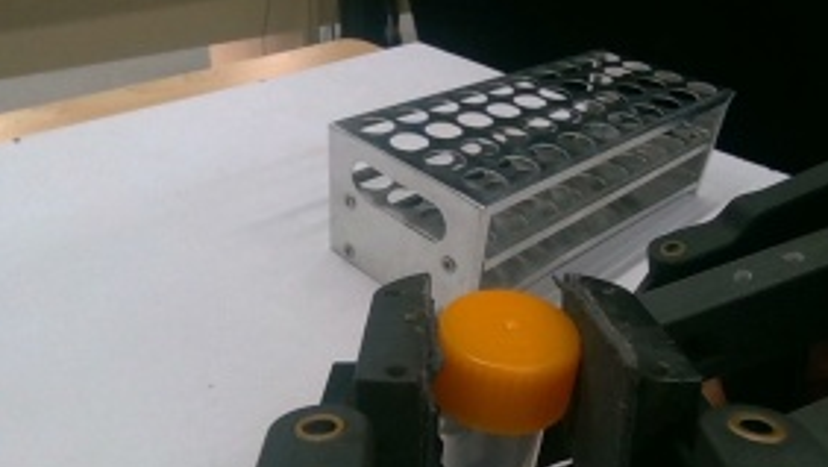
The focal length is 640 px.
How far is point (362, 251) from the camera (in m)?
0.34
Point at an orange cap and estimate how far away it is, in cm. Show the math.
Location: (506, 333)
Endpoints: (445, 359), (577, 366)
Size in the image = sqrt((577 - 445)**2 + (366 - 359)**2) = 132 px
Physical size ~ 2.0 cm
Depth = focal length * physical size / size in the image = 640 * 2.0 / 132 = 9.7 cm
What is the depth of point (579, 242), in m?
0.34
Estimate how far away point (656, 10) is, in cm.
104.8
